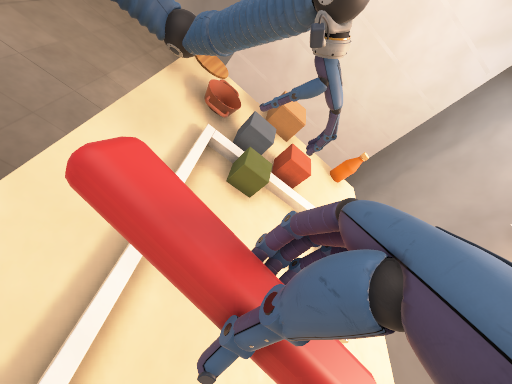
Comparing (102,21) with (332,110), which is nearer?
(332,110)

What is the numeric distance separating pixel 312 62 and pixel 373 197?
1.349 m

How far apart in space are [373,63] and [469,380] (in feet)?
6.982

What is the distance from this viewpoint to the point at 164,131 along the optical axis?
0.575 metres

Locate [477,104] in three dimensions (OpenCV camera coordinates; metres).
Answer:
(1.840, -0.727, 2.015)

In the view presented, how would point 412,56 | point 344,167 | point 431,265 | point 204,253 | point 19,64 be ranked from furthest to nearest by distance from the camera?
point 412,56 > point 19,64 > point 344,167 > point 204,253 > point 431,265

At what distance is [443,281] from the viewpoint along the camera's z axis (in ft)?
0.205

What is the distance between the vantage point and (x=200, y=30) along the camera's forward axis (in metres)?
0.580

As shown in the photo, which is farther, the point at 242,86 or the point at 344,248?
the point at 242,86

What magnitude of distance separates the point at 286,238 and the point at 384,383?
69.6cm

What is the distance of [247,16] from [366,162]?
8.472 ft

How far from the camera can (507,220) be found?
1.412 m

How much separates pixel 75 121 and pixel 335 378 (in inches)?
69.72

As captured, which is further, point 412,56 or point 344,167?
point 412,56

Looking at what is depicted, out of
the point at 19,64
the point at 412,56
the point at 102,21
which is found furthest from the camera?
the point at 102,21

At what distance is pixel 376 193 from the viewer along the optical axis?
2.338 metres

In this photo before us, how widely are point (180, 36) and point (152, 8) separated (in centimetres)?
8.1

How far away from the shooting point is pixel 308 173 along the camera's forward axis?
75.6 cm

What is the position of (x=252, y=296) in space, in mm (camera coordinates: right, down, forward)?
(-2, 65, 152)

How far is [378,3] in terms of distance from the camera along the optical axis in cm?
153.9

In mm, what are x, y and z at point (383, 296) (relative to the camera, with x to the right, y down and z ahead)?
(39, 32, 74)

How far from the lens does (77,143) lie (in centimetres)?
42.5

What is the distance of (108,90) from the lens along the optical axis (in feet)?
5.597
